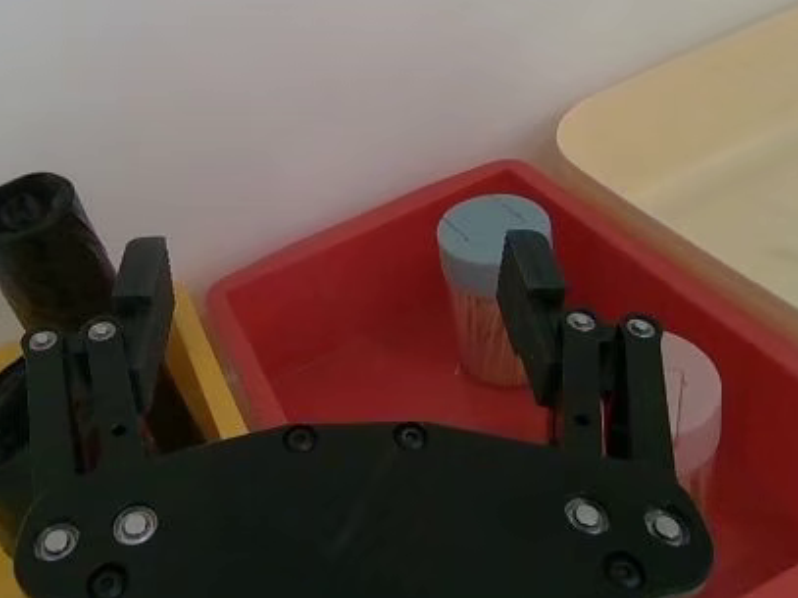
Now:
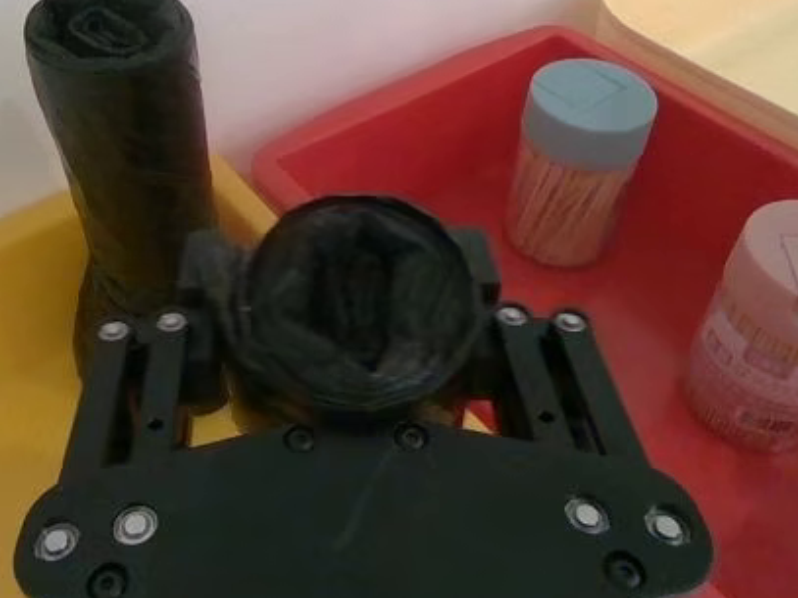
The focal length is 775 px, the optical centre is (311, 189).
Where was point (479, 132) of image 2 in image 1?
hidden
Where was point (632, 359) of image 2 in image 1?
hidden
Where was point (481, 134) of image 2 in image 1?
hidden
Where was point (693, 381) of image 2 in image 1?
hidden
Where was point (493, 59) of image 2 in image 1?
[444, 195]
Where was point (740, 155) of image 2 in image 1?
[634, 282]
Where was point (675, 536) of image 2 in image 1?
on the gripper
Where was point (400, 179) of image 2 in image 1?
[366, 303]
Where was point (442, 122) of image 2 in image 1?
[398, 253]
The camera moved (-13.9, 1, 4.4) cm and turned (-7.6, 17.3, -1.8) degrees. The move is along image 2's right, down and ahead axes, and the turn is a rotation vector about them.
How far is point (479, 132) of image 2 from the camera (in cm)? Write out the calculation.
Match in image 1: hidden, so can't triangulate
Depth by eye ≈ 38.1 cm
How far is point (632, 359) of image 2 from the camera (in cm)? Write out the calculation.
Match in image 1: hidden, so can't triangulate
Depth by eye ≈ 31.2 cm
